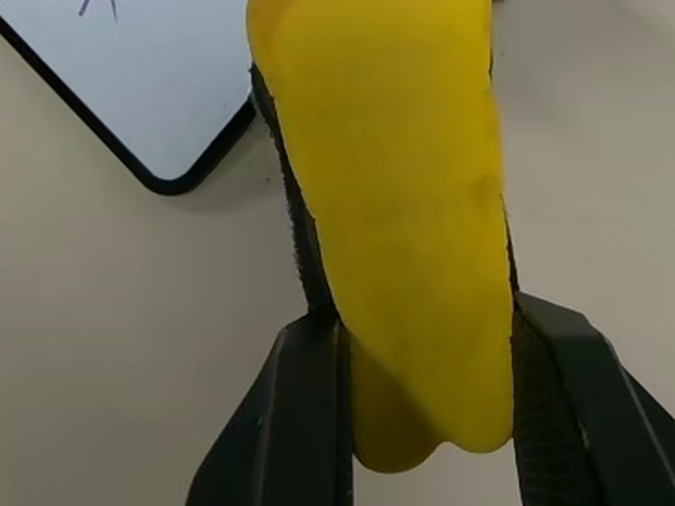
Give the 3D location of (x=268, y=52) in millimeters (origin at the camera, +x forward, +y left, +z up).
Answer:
(89, 8, 24)

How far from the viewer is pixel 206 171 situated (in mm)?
247

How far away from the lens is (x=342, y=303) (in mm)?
87

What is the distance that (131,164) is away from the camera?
0.253 metres

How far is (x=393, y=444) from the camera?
0.289ft

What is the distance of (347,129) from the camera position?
8.5cm

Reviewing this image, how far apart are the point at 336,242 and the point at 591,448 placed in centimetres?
3.7

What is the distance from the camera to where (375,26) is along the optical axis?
0.085 metres

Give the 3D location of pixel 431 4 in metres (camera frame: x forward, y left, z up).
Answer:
(0.086, -0.011, 0.030)

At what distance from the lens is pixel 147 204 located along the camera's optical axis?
9.92 inches

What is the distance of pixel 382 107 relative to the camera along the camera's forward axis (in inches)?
3.32

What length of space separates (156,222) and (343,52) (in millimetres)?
177

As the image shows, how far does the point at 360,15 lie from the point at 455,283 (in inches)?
1.32

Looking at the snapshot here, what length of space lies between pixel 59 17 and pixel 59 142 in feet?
0.143

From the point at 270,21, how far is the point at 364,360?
4.3 centimetres

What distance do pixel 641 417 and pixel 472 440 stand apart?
2.4cm

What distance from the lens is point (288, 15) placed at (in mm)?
87

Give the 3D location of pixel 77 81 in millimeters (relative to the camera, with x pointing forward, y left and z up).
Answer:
(255, 91, 60)
